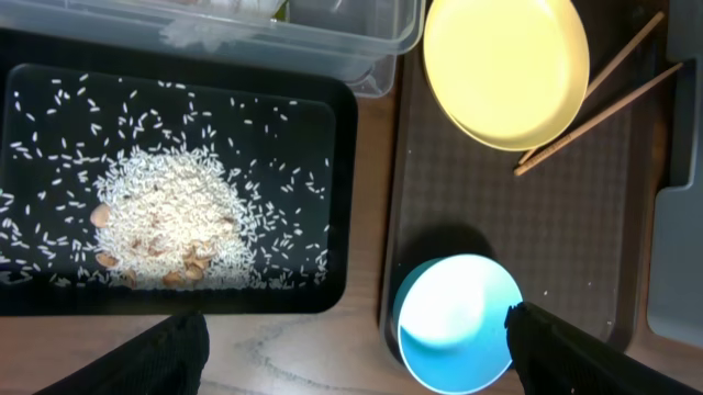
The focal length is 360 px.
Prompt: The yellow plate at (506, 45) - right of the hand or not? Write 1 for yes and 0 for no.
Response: 1

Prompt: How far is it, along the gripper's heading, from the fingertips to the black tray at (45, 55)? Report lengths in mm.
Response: About 206mm.

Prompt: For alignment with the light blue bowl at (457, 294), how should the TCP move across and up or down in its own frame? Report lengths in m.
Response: The gripper should go 0.100m to the right and 0.163m down.

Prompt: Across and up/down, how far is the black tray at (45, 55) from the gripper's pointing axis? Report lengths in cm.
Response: To line the gripper up with the black tray at (45, 55) in its own frame, it should move 22.5cm to the left and 5.3cm up.

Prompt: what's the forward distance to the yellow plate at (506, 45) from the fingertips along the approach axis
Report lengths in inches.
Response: 12.8in or so.

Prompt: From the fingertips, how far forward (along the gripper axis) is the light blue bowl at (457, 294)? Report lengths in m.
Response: It's 0.198m.

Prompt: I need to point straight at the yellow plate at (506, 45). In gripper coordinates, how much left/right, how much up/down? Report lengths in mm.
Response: In the gripper frame, pointing the fingers straight at the yellow plate at (506, 45) calls for a shift of 156mm to the right and 53mm up.

